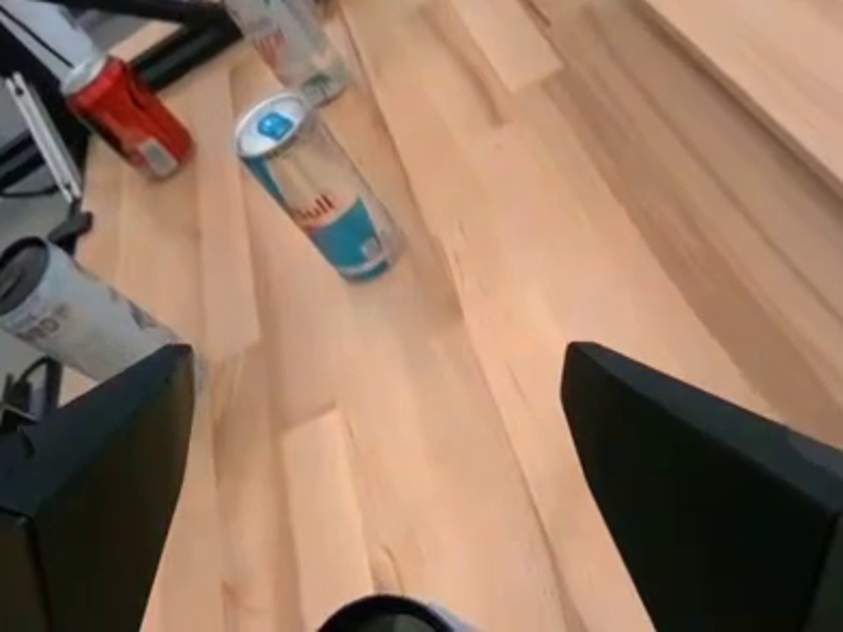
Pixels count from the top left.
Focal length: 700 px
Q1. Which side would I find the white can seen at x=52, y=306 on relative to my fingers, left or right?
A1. Left.

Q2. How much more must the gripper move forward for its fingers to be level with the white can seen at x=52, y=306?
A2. 258mm.

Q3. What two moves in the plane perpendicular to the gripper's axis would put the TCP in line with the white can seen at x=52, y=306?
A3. 162mm to the left, 110mm down.

